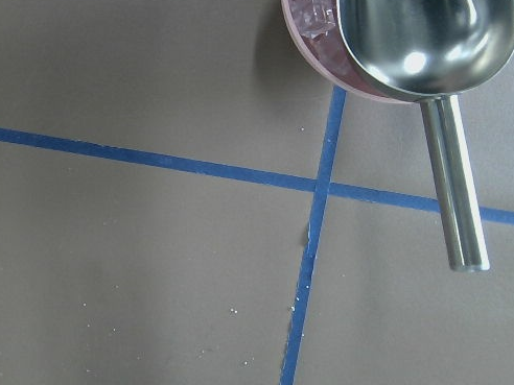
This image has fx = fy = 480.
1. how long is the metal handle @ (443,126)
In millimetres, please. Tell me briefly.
close to 93 mm
